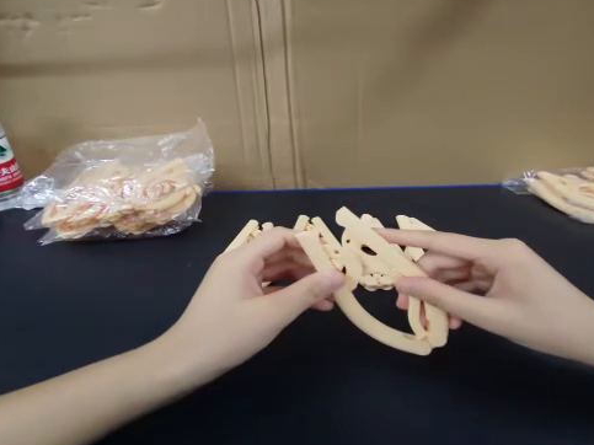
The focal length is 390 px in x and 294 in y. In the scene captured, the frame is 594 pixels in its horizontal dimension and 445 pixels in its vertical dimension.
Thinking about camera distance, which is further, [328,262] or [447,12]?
[447,12]

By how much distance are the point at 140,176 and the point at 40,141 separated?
7.42 inches

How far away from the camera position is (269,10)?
15.90 inches

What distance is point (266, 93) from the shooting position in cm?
47.9

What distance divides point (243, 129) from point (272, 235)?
31.3 cm

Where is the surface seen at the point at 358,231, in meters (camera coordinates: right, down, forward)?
(0.041, 0.006, 0.277)

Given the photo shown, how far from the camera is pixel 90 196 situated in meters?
0.423

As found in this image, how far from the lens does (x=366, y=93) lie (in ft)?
1.537

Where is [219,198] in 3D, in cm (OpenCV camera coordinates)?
(-11.1, -4.8, 56.1)

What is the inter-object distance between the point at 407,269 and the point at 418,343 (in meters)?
0.063

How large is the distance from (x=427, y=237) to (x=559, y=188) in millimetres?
381

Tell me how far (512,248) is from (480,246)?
0.057 ft

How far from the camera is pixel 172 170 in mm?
487

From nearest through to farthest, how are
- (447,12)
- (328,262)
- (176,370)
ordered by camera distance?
(176,370) → (328,262) → (447,12)

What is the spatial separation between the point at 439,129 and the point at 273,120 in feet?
0.735

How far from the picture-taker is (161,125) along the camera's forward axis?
0.513m

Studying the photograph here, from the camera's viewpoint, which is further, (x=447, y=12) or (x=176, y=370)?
(x=447, y=12)

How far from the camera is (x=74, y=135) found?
52.5 centimetres

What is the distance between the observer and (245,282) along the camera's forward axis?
25.2 cm

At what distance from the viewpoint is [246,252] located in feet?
0.859

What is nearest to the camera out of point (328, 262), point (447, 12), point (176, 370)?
point (176, 370)

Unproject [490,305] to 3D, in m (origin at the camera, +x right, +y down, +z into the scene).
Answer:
(0.109, 0.058, 0.248)
